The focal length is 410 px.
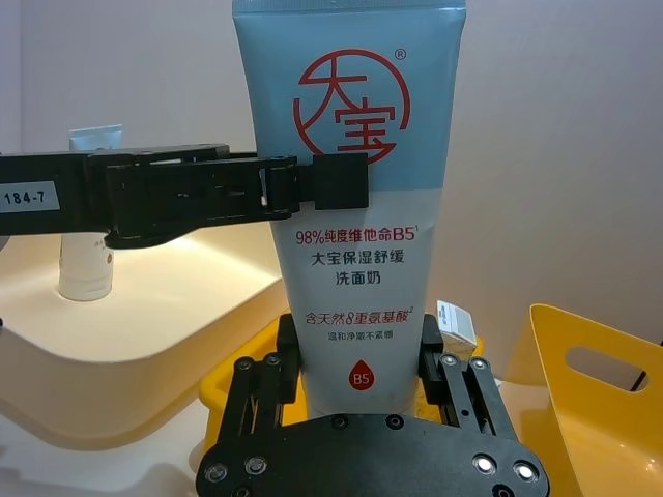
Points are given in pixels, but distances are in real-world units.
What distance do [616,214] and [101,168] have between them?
0.456m

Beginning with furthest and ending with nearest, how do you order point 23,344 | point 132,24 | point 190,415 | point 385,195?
point 132,24 → point 190,415 → point 23,344 → point 385,195

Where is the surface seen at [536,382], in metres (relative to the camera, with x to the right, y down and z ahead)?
(0.155, 0.103, 0.309)

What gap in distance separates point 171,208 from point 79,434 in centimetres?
23.3

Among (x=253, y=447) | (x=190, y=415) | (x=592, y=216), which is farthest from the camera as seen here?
(x=592, y=216)

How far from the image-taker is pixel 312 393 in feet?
0.531

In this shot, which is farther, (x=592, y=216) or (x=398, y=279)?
(x=592, y=216)

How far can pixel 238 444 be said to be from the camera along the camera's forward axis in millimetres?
114

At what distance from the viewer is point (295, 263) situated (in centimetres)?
14.4

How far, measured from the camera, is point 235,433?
0.406ft

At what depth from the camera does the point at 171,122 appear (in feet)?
1.921

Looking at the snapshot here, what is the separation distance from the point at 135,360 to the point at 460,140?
0.376 meters

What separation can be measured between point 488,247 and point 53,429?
0.429 m

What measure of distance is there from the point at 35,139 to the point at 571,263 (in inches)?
33.37

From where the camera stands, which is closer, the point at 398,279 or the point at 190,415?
the point at 398,279

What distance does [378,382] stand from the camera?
0.155 m

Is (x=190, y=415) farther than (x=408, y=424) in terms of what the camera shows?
Yes

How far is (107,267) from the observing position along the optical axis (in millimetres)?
419

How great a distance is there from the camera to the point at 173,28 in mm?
542

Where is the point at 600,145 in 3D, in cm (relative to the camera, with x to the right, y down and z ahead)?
(26.4, -10.2, 39.9)

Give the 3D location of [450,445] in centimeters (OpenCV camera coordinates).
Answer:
(3.2, 5.5, 11.2)

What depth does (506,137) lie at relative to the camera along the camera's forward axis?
0.427 m

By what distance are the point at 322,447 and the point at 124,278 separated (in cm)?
43.8
